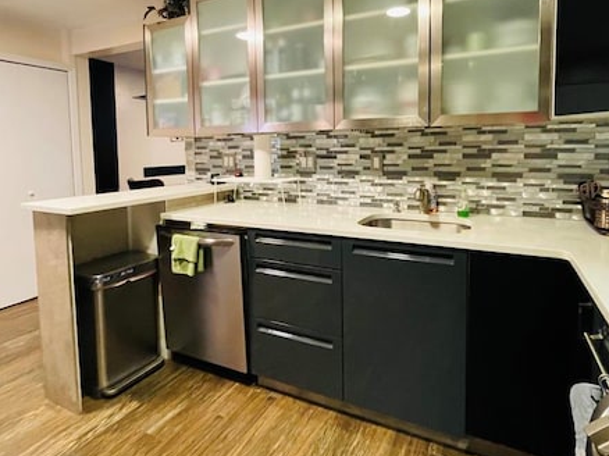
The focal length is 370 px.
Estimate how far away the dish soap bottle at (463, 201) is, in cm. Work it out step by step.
Edges: (463, 188), (463, 218)
Physical size ~ 16.5 cm
Size in the image = 218 - 188 = 30 px
Distance = focal length * physical size / size in the image = 370 * 16.5 / 30 = 203.5 cm
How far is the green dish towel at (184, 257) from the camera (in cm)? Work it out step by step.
Edges: (186, 233), (186, 275)
Physical size ~ 22.6 cm
Size in the image = 275 - 233 = 42 px
Distance = focal length * physical size / size in the image = 370 * 22.6 / 42 = 199.1 cm
